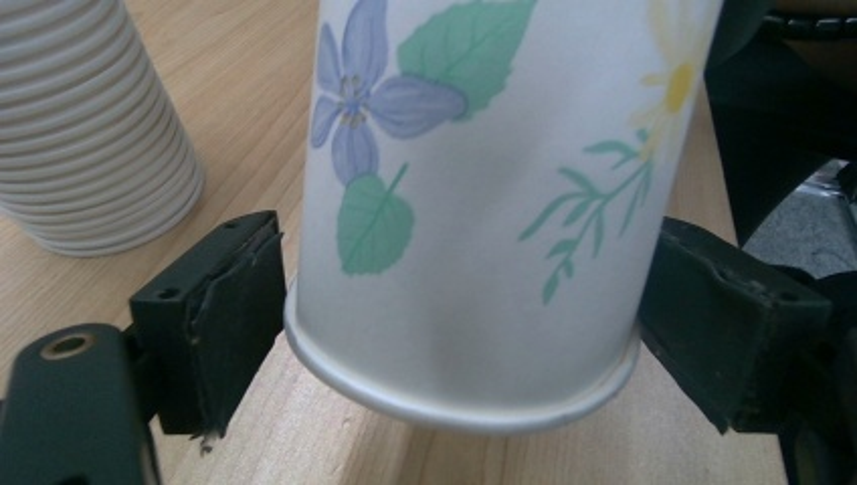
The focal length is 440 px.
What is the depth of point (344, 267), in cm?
6.7
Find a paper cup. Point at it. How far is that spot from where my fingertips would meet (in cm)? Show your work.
Where the fingertips would meet: at (466, 271), depth: about 11.4 cm
Paper cup: at (502, 108), depth: about 5.3 cm
Forward = object depth - fingertip depth = 5.3 - 11.4 = -6.1 cm
Right of the fingertips: about -0.1 cm
Down from the fingertips: about -2.4 cm
Total distance = sqrt(forward^2 + right^2 + down^2) = sqrt((-6.1)^2 + (-0.1)^2 + (-2.4)^2) = 6.6 cm
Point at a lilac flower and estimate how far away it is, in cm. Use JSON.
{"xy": [409, 104], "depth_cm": 5.5}
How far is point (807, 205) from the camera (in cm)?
108.4
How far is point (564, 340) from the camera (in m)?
0.07
